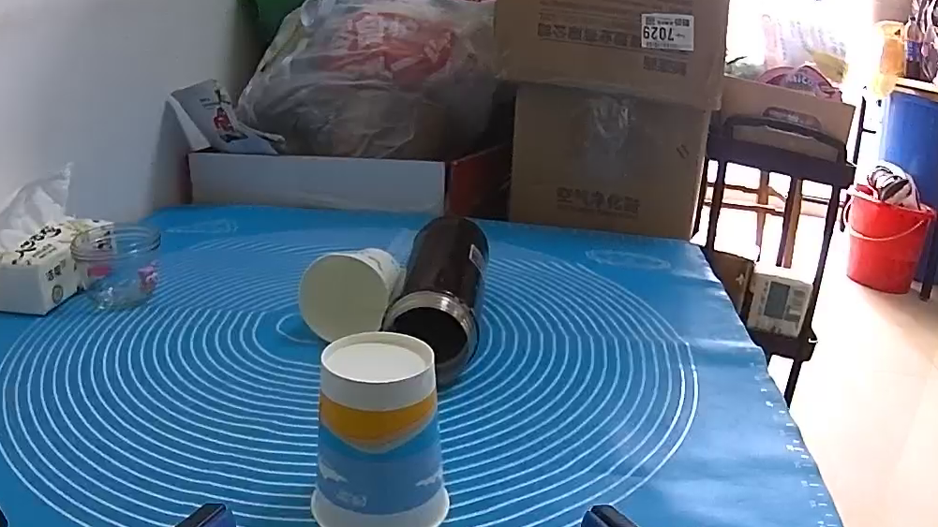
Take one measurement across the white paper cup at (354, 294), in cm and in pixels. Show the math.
True size ≈ 7.3 cm
Edge pixels: (298, 300), (397, 290)
Size in the image = √((397 - 298)² + (300 - 290)²) = 100 px
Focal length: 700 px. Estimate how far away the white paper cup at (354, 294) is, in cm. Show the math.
Distance from the camera = focal length · true size / size in the image = 700 · 7.3 / 100 = 51.1 cm
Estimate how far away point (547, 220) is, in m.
0.86
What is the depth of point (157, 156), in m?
0.84
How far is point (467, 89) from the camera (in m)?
0.87
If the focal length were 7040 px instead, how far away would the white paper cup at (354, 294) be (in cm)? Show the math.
Distance from the camera = focal length · true size / size in the image = 7040 · 7.3 / 100 = 513.9 cm
